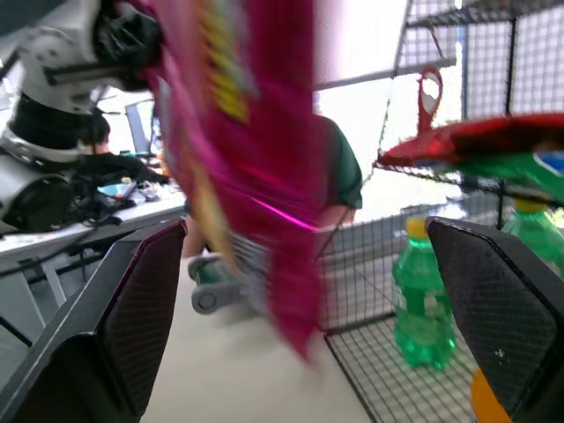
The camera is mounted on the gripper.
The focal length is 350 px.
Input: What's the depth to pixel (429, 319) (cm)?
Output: roughly 33.7 cm
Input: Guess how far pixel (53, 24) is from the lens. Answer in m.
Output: roughly 0.253 m
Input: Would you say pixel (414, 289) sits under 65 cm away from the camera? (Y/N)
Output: Y
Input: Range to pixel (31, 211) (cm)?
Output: roughly 31.8 cm
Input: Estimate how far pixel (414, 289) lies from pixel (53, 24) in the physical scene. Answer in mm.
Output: roughly 376 mm
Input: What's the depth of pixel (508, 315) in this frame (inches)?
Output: roughly 2.7 in
